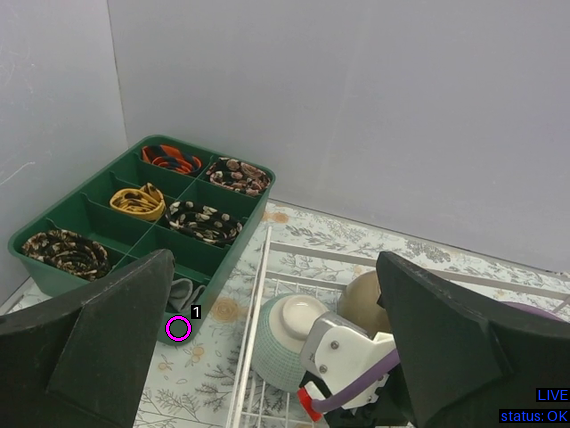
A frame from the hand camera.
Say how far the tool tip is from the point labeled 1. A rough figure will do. Around 11 in
